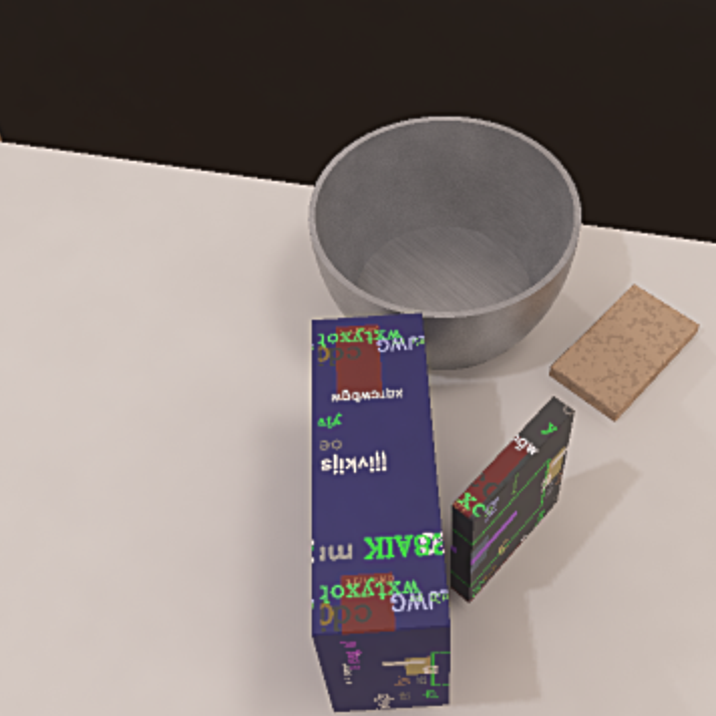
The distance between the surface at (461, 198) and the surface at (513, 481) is 9.9 inches.
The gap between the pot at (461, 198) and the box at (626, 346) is 0.9 inches.
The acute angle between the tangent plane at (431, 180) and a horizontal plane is 74°.
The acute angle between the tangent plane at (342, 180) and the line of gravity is 5°.
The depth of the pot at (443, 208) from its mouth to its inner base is 3.1 inches.
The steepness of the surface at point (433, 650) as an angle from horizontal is 90°.
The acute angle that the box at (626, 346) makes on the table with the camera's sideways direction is 45°.
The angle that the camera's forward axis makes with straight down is 35°.
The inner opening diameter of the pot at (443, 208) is 5.9 inches.
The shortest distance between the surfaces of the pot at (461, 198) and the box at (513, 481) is 2.6 inches.
